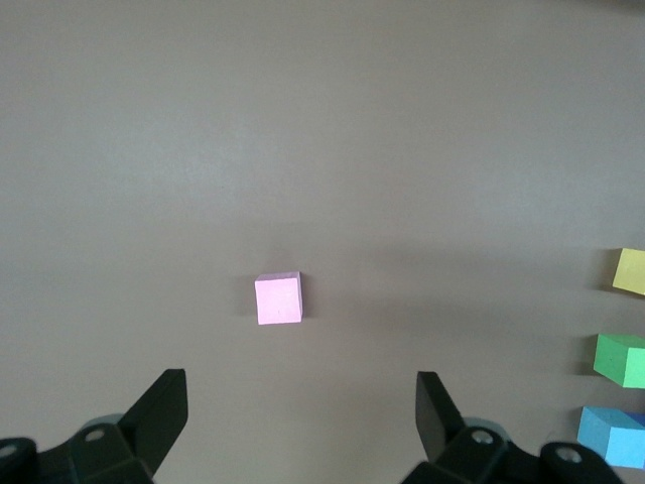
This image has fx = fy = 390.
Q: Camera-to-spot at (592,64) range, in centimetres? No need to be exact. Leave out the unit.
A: 57
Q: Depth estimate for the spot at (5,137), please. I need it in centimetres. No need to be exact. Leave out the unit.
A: 57
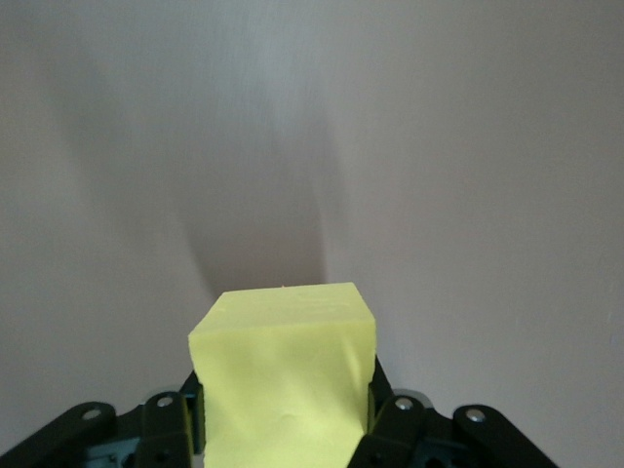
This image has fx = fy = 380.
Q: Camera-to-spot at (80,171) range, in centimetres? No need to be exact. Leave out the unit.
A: 21
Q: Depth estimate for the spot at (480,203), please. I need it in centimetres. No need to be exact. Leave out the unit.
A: 23
